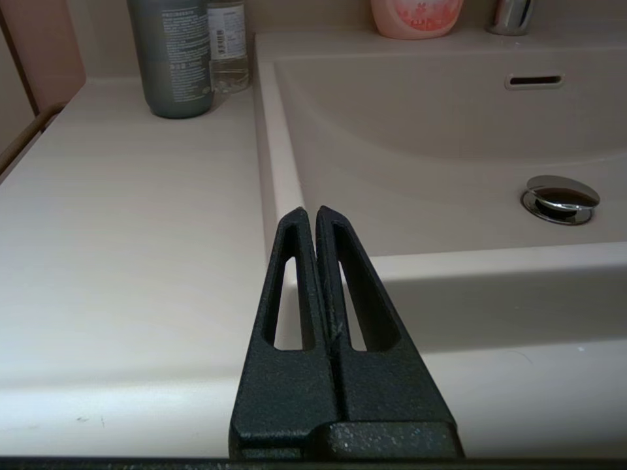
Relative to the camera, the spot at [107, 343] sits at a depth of 0.22 m.
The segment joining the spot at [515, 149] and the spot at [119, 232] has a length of 0.45 m.
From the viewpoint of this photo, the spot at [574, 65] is 0.50 m away.
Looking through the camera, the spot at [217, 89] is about 0.48 m away.
